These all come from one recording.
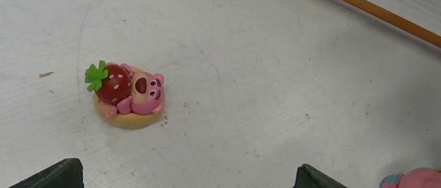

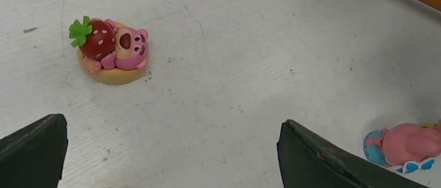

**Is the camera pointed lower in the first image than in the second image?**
no

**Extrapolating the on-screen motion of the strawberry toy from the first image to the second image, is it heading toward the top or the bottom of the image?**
the top

